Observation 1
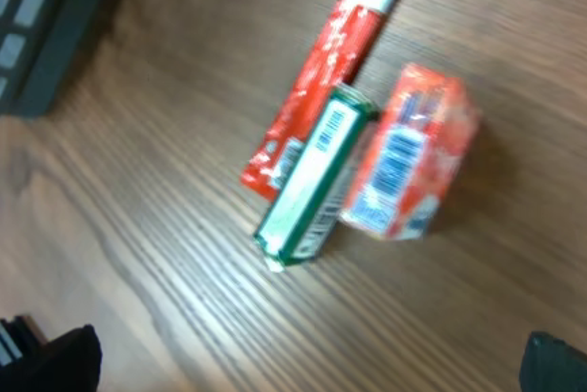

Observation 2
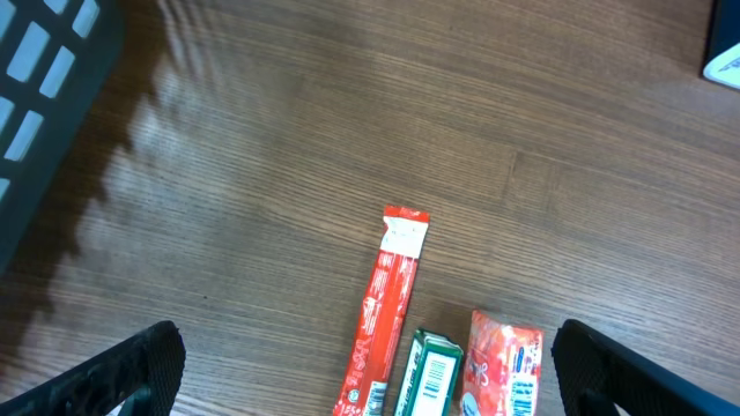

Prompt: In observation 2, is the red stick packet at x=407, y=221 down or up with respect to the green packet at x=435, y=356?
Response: up

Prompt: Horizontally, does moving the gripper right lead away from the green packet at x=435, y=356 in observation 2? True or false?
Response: false

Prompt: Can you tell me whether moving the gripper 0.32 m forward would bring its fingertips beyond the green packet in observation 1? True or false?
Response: true

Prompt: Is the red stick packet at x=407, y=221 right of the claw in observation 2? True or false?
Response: true

